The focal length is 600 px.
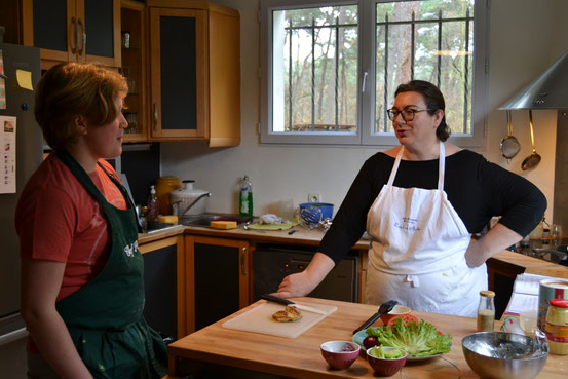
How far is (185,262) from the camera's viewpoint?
3.81m

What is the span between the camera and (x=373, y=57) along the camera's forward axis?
3.85 meters

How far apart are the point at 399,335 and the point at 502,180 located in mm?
1058

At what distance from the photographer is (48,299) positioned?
139 cm

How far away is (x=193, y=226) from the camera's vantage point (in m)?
3.86

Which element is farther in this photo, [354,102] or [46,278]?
[354,102]

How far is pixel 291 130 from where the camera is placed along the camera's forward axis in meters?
4.20

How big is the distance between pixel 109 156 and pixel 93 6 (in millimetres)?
2086

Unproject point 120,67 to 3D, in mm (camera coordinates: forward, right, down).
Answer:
(3562, -960, -719)

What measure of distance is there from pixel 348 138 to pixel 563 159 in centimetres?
129

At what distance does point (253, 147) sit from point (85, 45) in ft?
4.51

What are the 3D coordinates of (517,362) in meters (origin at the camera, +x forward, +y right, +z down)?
(1.30, 0.50, 0.37)

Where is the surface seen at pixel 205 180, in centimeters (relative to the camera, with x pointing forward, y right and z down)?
(440, -57, -7)

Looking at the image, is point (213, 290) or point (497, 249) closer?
point (497, 249)

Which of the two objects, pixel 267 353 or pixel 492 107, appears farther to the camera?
pixel 492 107

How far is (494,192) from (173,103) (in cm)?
229

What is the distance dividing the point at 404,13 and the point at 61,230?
297 centimetres

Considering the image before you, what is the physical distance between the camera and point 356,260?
3321mm

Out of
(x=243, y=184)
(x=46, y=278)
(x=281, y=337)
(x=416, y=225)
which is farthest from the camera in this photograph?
(x=243, y=184)

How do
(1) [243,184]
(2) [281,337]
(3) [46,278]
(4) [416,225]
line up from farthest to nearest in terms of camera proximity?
(1) [243,184] → (4) [416,225] → (2) [281,337] → (3) [46,278]

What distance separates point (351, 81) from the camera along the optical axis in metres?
3.96

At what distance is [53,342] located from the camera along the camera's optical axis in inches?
55.7

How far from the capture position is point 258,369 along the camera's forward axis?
4.93 ft
